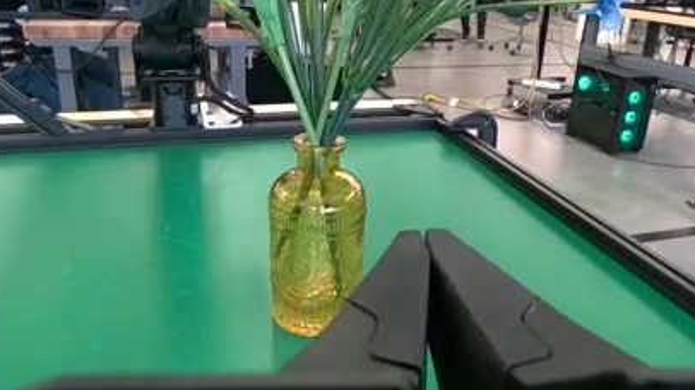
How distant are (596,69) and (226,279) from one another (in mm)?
3547

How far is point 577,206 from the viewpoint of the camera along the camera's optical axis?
0.523 metres

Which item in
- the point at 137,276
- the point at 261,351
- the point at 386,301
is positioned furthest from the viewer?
the point at 137,276

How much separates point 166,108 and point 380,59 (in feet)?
1.516

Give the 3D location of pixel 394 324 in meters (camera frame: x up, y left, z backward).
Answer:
(-0.016, -0.006, -0.068)

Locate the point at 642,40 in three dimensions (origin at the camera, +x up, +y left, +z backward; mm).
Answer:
(1016, -1939, -3520)

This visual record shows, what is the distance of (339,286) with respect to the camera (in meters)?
0.367

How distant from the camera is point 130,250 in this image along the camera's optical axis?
0.450 m

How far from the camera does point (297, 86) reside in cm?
33.3

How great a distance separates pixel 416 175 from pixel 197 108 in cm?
30.6

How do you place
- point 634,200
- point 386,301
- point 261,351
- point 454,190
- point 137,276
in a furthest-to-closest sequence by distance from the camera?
point 634,200 → point 454,190 → point 137,276 → point 261,351 → point 386,301

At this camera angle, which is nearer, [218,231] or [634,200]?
[218,231]

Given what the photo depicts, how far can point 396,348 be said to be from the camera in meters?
0.063

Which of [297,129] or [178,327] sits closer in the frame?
[178,327]

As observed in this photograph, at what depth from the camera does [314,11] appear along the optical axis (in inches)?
12.35

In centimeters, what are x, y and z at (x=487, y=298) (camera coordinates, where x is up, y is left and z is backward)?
(-1.4, -1.9, -7.4)

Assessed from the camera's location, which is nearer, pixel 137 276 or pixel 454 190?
pixel 137 276

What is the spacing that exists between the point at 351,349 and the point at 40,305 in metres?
0.384

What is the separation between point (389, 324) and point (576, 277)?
410mm

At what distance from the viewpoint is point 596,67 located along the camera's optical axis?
11.239ft

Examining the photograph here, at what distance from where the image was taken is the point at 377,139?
2.400 ft

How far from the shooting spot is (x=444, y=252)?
9.2 cm

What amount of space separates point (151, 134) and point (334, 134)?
1.380 feet
